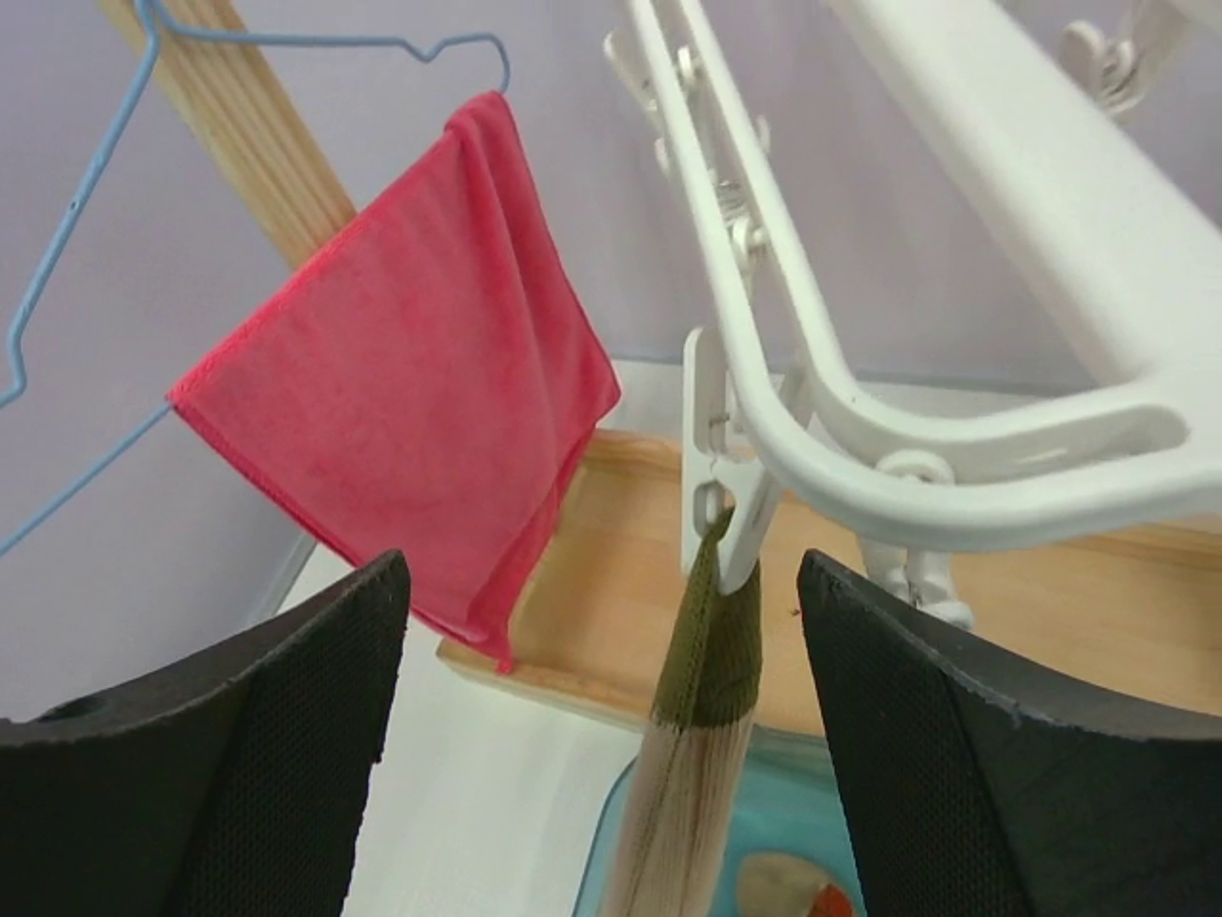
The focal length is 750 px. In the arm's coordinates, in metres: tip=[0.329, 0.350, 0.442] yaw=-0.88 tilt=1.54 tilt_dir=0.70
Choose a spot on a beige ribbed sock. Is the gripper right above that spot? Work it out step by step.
Beige ribbed sock: pixel (697, 734)
Where the gripper would land: (777, 889)
Gap right in the picture ≈ 0.010 m, ignoring height (the point only appears left of the landing spot because of the viewpoint)
Gap up in the picture ≈ -0.020 m, ignoring height (the point only appears above the landing spot because of the viewpoint)
Picture right, in the arm's axes = (cos(yaw), sin(yaw)) = (cos(-0.88), sin(-0.88)) = (0.637, -0.771)
Picture up, in the arm's axes = (-sin(yaw), cos(yaw)) = (0.771, 0.637)
Move = gap right × picture right + gap up × picture up = 0.010 × (0.637, -0.771) + (-0.020) × (0.771, 0.637) = (-0.009, -0.020) m
Target = tip + move = (0.329, 0.350) + (-0.009, -0.020) = (0.320, 0.330) m
Length of the move = √((-0.009)² + (-0.020)²) = 0.022 m
Lined up (within 0.02 m)? 0.022 ≥ 0.02, so no
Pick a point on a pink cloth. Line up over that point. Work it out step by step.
Pink cloth: pixel (413, 396)
Where the gripper would land: (777, 889)
Gap right in the picture ≈ -0.161 m
Gap up in the picture ≈ 0.235 m
Picture right, in the arm's axes = (cos(yaw), sin(yaw)) = (cos(-0.88), sin(-0.88)) = (0.637, -0.771)
Picture up, in the arm's axes = (-sin(yaw), cos(yaw)) = (0.771, 0.637)
Move = gap right × picture right + gap up × picture up = -0.161 × (0.637, -0.771) + 0.235 × (0.771, 0.637) = (0.079, 0.274) m
Target = tip + move = (0.329, 0.350) + (0.079, 0.274) = (0.408, 0.624) m
Length of the move = √(0.079² + 0.274²) = 0.285 m
Lined up already (within 0.02 m)? 0.285 ≥ 0.02, so no
